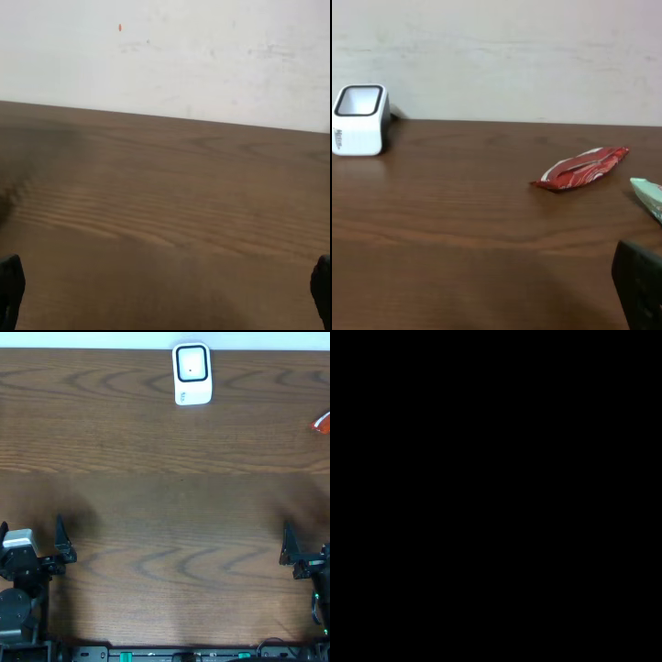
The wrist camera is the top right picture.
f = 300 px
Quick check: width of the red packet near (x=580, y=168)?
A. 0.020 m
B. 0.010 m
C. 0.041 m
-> C
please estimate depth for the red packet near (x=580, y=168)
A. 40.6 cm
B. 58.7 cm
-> A
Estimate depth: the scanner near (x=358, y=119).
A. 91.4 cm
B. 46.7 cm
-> B
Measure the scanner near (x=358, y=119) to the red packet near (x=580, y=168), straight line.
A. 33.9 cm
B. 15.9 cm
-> A
